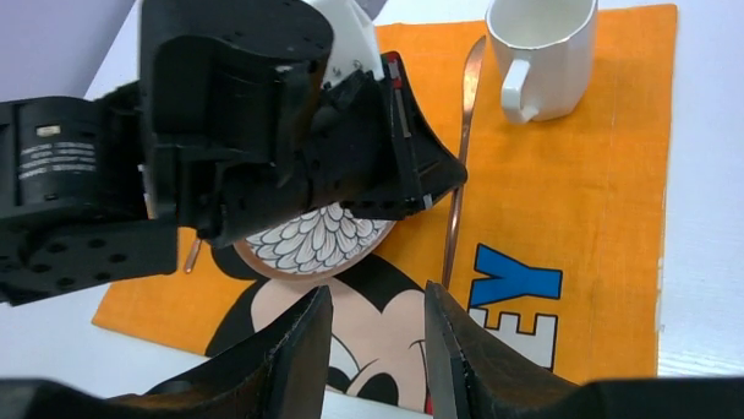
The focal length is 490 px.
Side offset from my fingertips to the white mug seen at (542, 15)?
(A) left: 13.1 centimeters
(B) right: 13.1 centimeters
B
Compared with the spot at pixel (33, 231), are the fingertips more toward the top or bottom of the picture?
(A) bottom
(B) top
A
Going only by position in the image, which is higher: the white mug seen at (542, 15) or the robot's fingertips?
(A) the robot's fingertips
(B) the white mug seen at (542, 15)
B
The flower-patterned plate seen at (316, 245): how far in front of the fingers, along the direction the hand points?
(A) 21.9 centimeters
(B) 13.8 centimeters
A
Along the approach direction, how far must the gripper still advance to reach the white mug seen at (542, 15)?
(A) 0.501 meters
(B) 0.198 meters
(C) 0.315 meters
C
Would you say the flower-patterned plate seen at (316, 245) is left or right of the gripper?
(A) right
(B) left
B
